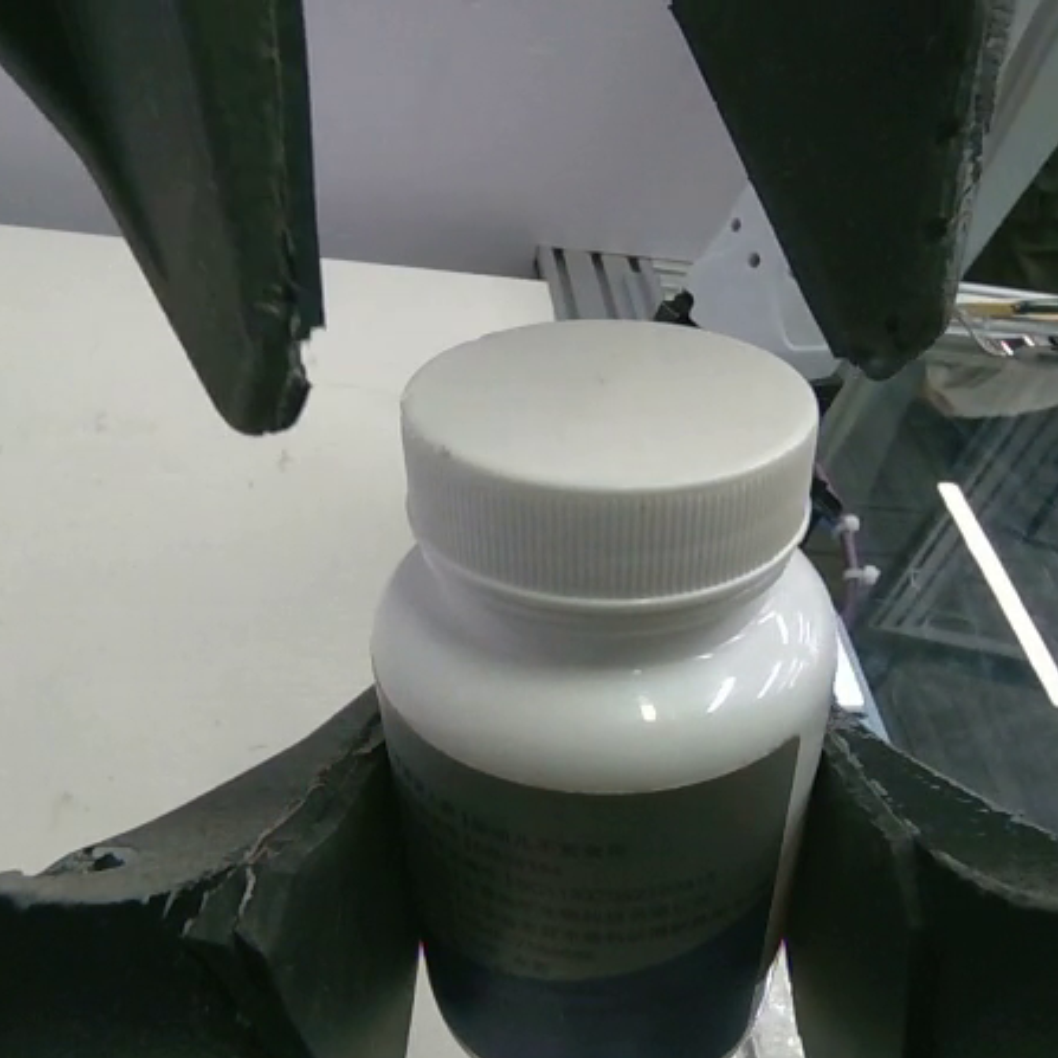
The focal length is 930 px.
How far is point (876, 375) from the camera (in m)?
0.12
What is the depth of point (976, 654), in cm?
51.9
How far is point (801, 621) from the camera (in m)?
0.09
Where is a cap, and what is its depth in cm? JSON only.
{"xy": [600, 462], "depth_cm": 7.5}
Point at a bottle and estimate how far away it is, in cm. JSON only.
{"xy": [607, 621], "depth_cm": 7.9}
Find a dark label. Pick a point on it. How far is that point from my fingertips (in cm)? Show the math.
Where the fingertips would meet: pixel (605, 690), depth ≈ 14.9 cm
Dark label: pixel (595, 921), depth ≈ 9.4 cm
Ahead = object depth - fingertip depth = 9.4 - 14.9 = -5.5 cm
Right of the fingertips ≈ -0.1 cm
Down from the fingertips ≈ 1.7 cm
Straight-line distance = sqrt(ahead^2 + right^2 + down^2) = sqrt((-5.5)^2 + (-0.1)^2 + 1.7^2) = 5.8 cm
